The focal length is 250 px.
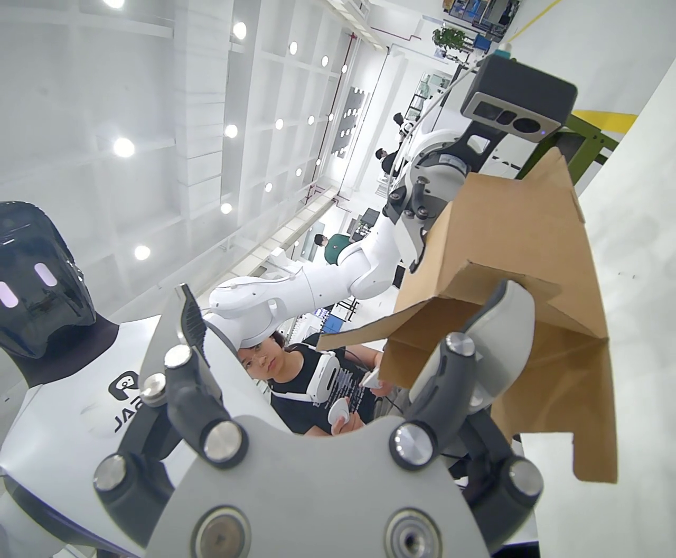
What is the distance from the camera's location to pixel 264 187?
524.2 cm

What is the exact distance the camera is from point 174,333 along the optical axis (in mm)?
89

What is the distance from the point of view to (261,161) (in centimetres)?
486.1

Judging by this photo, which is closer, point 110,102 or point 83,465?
point 83,465

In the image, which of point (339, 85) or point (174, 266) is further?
point (339, 85)

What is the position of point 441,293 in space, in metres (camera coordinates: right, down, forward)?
(0.056, 0.015, 0.130)

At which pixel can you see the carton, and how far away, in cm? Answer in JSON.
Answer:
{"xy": [528, 237], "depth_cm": 14.3}

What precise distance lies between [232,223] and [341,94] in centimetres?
363.9

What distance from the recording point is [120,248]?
139.03 inches

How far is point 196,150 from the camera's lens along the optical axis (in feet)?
12.37

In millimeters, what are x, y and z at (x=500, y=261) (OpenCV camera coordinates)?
(90, -2, 133)

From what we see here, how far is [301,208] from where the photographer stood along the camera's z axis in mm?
6377

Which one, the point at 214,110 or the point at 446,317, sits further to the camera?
the point at 214,110

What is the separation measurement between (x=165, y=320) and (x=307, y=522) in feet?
0.27

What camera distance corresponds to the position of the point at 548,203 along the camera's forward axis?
15.9 centimetres

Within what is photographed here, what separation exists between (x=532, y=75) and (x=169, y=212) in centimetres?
481.1

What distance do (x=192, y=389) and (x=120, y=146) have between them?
4.32 meters

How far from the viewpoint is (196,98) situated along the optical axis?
3.42 meters
